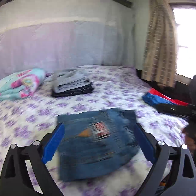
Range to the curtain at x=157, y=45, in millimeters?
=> about 631mm
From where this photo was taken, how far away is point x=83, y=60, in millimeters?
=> about 865mm
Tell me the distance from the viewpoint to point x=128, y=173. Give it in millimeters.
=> about 150mm
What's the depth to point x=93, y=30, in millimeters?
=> about 782mm
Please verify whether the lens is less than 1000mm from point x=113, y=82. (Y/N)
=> Y
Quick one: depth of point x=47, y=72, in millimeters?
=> about 804mm
